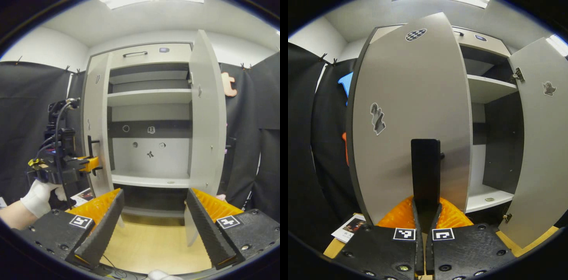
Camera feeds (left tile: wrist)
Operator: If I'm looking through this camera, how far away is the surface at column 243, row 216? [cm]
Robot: 5.1 cm, roughly.
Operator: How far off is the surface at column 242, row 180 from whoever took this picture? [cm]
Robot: Somewhere near 83.5 cm.
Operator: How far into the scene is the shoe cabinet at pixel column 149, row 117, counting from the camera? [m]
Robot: About 0.782 m from the camera.
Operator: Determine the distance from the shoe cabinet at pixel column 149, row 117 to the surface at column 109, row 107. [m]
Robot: Straight line: 0.276 m.
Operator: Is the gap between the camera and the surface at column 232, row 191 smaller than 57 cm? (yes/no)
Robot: no
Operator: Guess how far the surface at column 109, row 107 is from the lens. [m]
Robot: 0.784 m, roughly.
